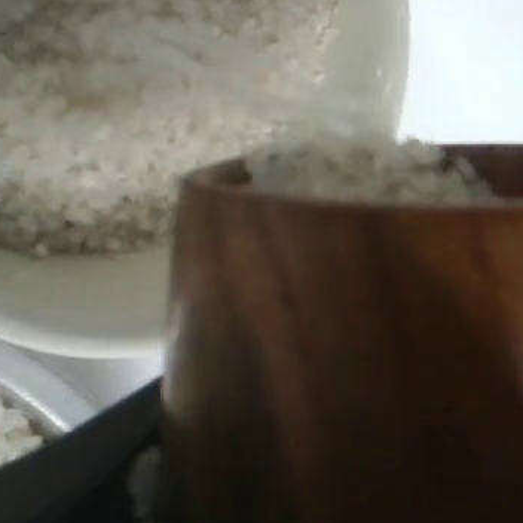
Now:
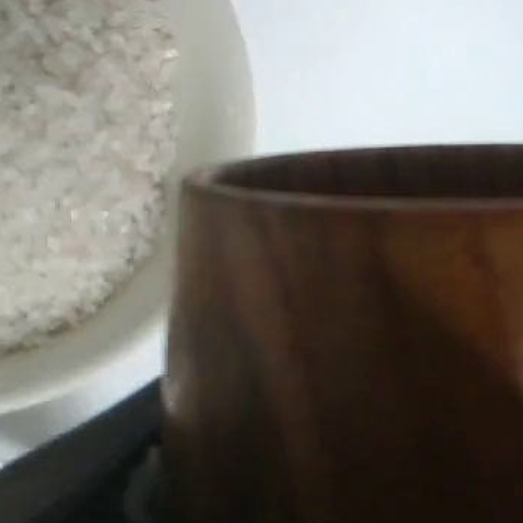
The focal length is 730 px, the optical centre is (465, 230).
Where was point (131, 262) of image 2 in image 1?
hidden
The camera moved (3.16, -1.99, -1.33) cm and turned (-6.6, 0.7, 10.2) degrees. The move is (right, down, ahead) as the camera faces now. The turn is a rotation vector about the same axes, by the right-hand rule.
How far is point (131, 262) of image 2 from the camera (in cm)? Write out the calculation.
Match in image 1: hidden, so can't triangulate
Depth ≈ 18.1 cm
